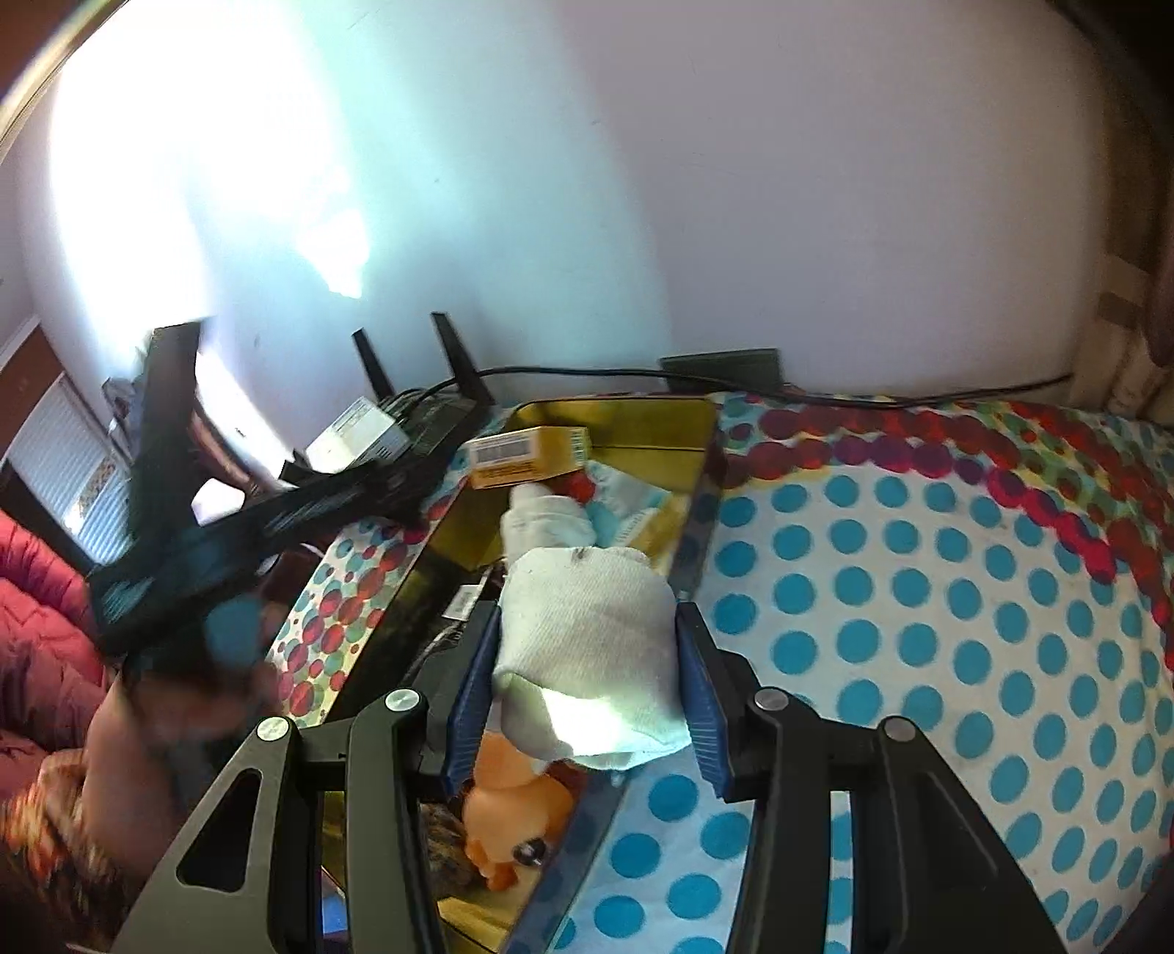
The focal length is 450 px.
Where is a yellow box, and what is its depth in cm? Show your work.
Pixel: (529, 457)
Opposite edges: (524, 429), (533, 481)
Span in pixels = sqrt((533 - 524)^2 + (481 - 429)^2) = 53 px
Real span: about 3.0 cm
Distance from the camera = focal length * real span / span in pixels = 450 * 3.0 / 53 = 25.5 cm
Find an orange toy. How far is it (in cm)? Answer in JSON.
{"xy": [514, 800], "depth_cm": 14.4}
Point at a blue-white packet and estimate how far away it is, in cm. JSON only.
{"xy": [632, 507], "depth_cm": 26.3}
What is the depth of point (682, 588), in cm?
21.5
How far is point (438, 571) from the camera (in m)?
0.27
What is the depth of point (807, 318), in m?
0.28
